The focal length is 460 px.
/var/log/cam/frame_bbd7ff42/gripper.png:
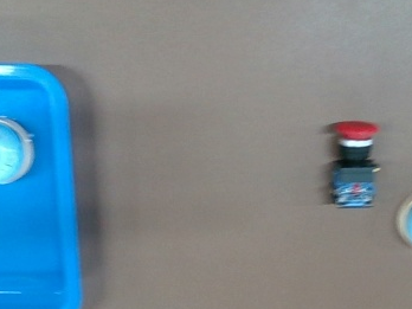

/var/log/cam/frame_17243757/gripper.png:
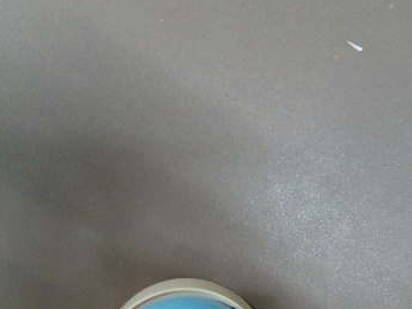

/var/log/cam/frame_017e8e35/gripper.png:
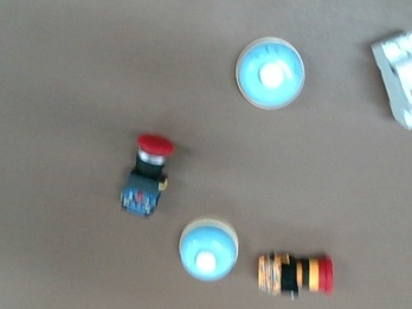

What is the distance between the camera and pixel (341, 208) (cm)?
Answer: 47.3 centimetres
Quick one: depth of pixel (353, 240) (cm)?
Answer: 48.0 centimetres
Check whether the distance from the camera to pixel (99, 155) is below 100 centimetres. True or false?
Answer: True
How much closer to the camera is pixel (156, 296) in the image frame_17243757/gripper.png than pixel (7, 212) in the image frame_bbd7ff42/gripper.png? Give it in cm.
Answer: 31.1 centimetres
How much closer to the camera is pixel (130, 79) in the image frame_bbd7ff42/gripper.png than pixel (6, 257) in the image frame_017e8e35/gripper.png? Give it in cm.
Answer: 8.7 centimetres
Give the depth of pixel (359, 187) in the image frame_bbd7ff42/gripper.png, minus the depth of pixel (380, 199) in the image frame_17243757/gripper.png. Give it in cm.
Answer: 24.9 centimetres
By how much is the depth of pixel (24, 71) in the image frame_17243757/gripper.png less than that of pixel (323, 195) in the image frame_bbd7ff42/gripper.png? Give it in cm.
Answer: 28.5 centimetres
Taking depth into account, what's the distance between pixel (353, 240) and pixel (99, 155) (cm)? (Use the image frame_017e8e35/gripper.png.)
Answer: 28.4 centimetres
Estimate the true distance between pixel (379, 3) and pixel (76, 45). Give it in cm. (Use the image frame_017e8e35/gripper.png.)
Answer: 29.1 centimetres
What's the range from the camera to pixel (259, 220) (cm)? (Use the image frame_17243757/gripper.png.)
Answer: 17.0 centimetres
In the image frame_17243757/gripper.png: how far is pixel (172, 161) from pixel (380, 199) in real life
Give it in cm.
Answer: 8.0 centimetres
